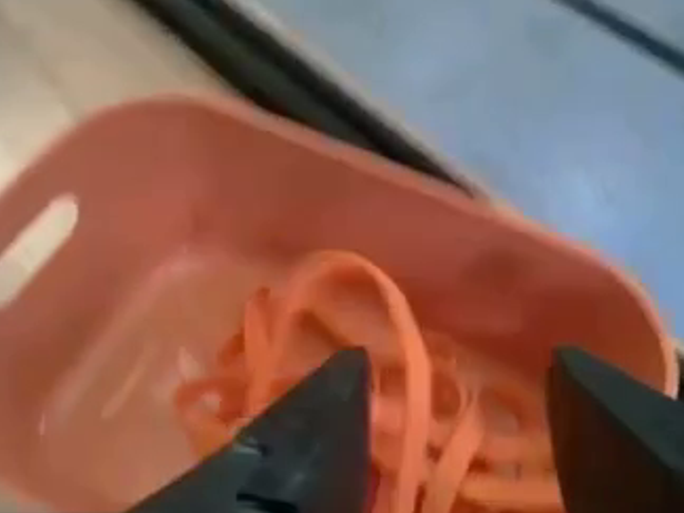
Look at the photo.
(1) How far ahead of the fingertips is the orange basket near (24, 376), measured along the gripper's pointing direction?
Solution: 0.063 metres.
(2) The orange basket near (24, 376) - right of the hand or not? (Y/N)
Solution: N.
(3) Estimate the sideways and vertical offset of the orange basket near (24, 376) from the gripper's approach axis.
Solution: Left by 0.106 metres, down by 0.033 metres.
